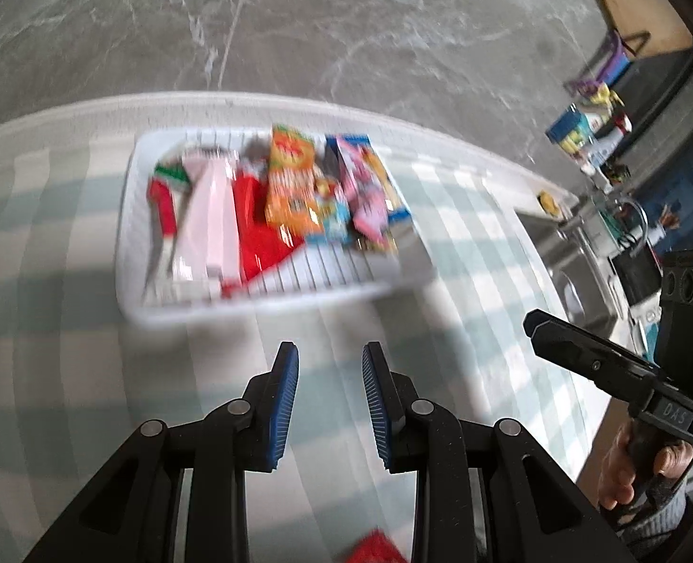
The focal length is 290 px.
(1) Can you tell how far the spot at pixel (148, 195) is from the camera?
Solution: 8.1 in
(2) Estimate the distance from the camera to the spot at pixel (521, 333).
Solution: 13.9 in
(3) Is the spot at pixel (501, 89) set back farther from the camera than the spot at pixel (577, 339)? Write 1 for yes and 0 for no.
Solution: 1
(4) Which has the larger distance to the camera, the spot at pixel (343, 389) or the spot at pixel (426, 175)?
Solution: the spot at pixel (426, 175)
